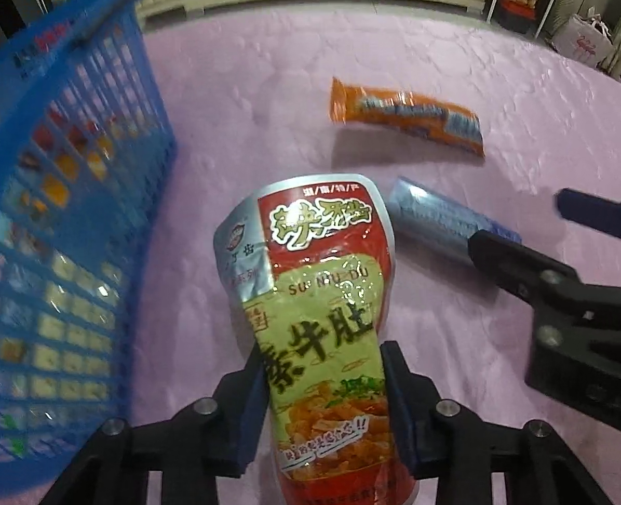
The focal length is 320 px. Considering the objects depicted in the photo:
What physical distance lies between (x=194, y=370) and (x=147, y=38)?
341 mm

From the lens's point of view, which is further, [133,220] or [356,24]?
[356,24]

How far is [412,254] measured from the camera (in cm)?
14.2

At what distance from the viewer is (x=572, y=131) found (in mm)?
178

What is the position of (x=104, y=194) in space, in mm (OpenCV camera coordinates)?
(-88, -25, 114)

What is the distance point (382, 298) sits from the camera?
0.10 m

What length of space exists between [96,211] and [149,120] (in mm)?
63

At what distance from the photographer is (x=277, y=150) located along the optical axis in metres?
0.18

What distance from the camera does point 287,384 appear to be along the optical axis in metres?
0.09

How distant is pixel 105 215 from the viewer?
0.379ft

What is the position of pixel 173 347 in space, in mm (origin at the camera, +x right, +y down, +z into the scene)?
(-64, 43, 132)

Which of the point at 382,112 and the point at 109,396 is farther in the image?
the point at 382,112

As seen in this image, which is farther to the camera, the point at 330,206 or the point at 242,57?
the point at 242,57

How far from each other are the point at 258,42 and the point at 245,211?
0.21m

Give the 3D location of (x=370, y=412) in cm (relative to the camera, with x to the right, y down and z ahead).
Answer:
(1.8, 4.7, 8.5)

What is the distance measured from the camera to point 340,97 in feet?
0.48

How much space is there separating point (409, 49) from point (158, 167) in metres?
0.21

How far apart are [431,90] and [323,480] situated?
23.2 cm

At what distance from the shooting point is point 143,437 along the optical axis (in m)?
0.06

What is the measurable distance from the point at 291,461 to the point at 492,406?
0.303 feet

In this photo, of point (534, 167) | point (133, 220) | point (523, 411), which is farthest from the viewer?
point (534, 167)

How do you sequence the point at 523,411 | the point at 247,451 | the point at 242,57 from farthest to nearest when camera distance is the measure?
the point at 242,57 > the point at 523,411 > the point at 247,451

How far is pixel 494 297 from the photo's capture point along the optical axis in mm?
132
